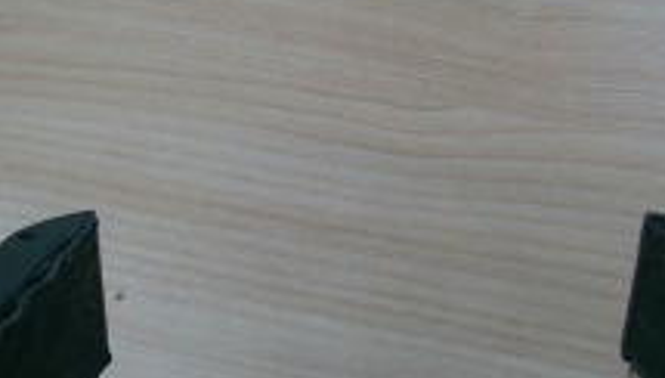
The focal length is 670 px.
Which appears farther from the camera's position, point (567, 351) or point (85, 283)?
point (567, 351)

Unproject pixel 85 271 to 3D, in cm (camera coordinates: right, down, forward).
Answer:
(-3.3, 1.1, 8.9)

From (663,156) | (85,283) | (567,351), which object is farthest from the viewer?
(663,156)

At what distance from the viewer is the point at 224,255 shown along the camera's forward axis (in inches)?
6.72

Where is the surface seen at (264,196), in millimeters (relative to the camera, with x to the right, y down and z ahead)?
(-19, 2, 182)

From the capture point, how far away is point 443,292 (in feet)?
0.533

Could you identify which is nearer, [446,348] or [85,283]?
[85,283]

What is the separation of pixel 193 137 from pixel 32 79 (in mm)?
64

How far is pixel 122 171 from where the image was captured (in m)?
0.189

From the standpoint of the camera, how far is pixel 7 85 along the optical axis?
21.4 centimetres

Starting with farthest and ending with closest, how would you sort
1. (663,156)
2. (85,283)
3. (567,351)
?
(663,156) → (567,351) → (85,283)

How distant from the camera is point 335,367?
151 millimetres

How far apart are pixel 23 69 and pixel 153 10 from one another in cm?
4.8

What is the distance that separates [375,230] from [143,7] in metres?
0.125

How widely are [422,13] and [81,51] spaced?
11.5 centimetres

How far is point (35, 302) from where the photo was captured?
0.074 metres

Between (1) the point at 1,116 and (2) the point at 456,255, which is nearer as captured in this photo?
(2) the point at 456,255

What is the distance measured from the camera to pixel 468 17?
0.228m

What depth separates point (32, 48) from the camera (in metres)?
0.225

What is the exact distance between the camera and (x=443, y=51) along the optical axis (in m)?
0.217

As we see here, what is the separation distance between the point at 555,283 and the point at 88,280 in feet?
0.374

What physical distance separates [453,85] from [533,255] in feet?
0.209

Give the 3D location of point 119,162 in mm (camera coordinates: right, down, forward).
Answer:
(-61, -7, 191)
